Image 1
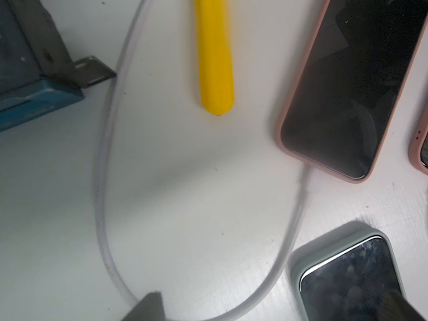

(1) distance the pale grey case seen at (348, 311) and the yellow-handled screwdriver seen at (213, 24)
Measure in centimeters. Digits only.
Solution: 19.1
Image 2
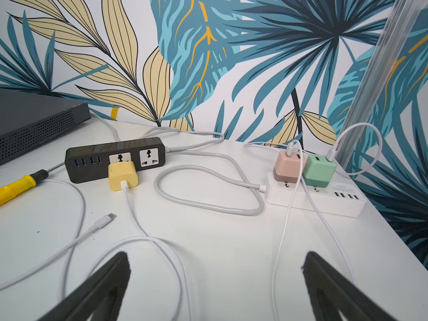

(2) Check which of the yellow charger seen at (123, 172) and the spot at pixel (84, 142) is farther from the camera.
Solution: spot at pixel (84, 142)
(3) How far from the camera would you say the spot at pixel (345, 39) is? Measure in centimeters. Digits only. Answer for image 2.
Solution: 41.4
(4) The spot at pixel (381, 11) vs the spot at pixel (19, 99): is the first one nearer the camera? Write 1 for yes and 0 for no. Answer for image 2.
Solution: 1
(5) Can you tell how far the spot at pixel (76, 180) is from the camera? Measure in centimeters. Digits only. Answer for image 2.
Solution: 30.5
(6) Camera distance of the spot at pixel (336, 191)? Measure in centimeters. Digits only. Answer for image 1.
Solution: 18.5
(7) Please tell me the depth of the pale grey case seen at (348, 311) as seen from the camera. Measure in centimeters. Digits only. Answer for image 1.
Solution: 18.0
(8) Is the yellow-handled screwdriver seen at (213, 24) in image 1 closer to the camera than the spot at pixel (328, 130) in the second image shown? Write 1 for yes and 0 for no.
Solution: 1
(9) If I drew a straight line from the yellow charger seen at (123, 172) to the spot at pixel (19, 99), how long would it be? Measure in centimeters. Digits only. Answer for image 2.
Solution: 40.9
